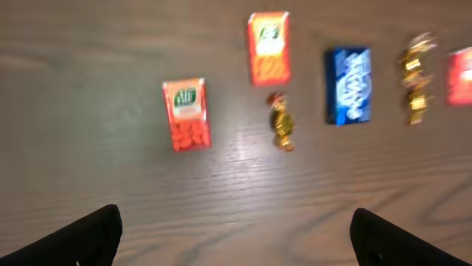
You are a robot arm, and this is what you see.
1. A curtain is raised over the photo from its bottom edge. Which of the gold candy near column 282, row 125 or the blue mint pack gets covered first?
The gold candy.
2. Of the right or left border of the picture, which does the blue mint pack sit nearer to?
Right.
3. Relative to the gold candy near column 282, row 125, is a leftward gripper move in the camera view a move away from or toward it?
Away from.
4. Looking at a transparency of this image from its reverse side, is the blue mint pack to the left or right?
Left.
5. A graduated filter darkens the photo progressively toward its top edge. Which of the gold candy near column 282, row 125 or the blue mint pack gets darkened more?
The blue mint pack.
